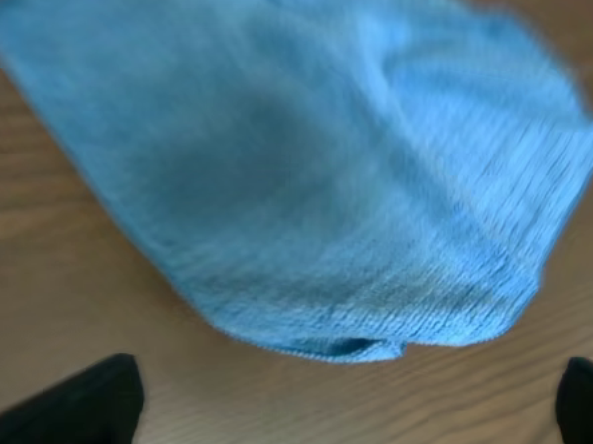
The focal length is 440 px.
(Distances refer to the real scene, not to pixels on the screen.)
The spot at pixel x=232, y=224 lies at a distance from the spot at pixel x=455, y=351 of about 144 mm.
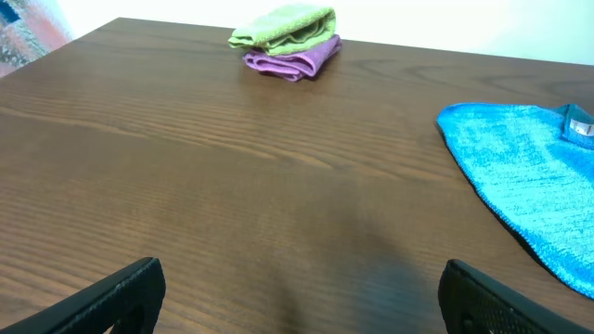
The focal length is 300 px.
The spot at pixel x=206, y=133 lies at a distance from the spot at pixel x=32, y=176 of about 183 mm.
